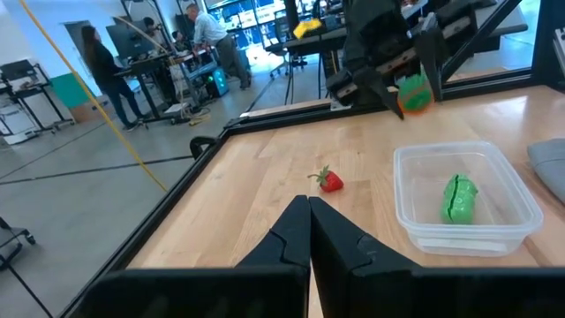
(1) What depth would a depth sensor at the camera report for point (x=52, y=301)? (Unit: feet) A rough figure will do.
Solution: ~5 feet
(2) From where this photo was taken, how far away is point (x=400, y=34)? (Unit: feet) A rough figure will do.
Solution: ~1 foot
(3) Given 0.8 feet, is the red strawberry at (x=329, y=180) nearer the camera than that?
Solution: No
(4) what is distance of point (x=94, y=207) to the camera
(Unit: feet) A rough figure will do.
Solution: ~8 feet
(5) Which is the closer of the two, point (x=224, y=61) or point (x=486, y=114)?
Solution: Point (x=486, y=114)
